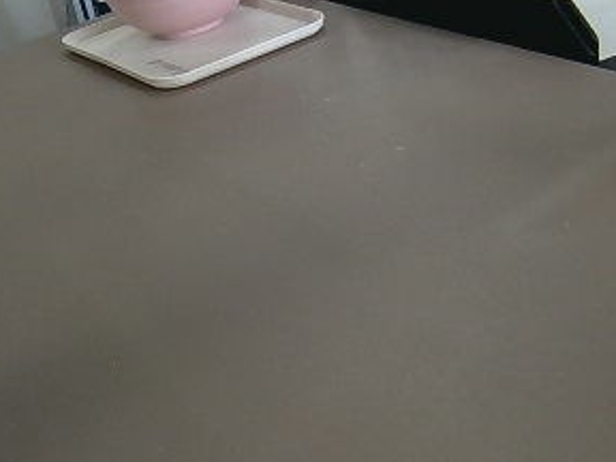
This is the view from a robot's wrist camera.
### So how far away from us is the spot at pixel (270,428) in this picture (centimetres)?
51.6cm

### is the spot at pixel (120,5) behind the spot at pixel (326,99) depth-wise
True or false?
true

### farther from camera: the spot at pixel (80,120) than the spot at pixel (612,78)? True or false?
true

### Would you say the spot at pixel (240,368) or the spot at pixel (105,93) is farther from the camera?
the spot at pixel (105,93)

### Between the spot at pixel (612,78) and the spot at pixel (80,120), how far is it (centimetres)?
50.9cm

### Using depth, how far is the spot at pixel (270,428) from the spot at pixel (105,93) (centimetres)?
63.3cm

